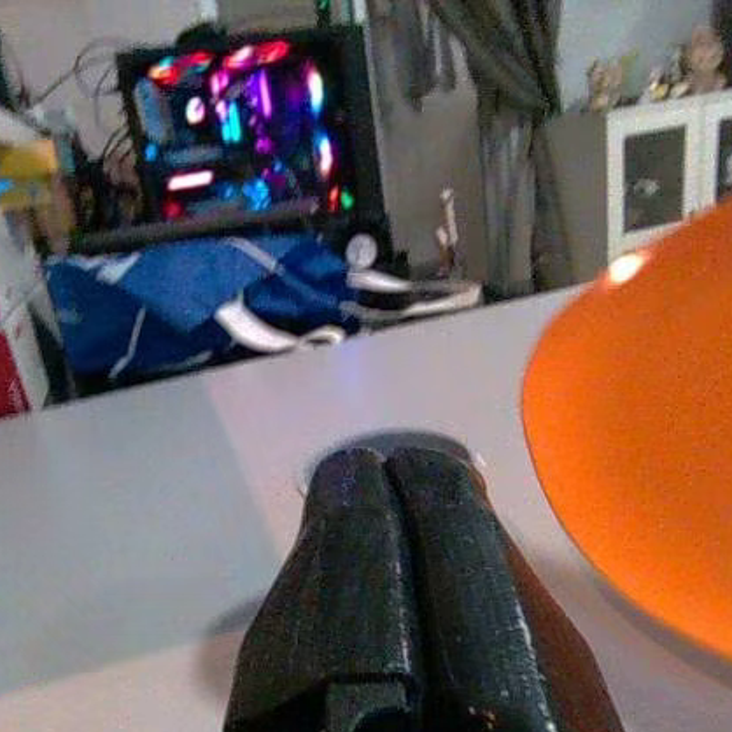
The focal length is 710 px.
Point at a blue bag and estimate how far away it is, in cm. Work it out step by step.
Pixel: (165, 307)
Edges: (60, 322), (345, 283)
Apparent size = √((345 - 60)² + (322 - 283)²) = 288 px
True size ≈ 34.7 cm
Distance from the camera = focal length × true size / apparent size = 710 × 34.7 / 288 = 85.5 cm
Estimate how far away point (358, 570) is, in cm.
6.8
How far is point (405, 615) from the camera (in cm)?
6.4
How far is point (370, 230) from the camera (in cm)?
102.8
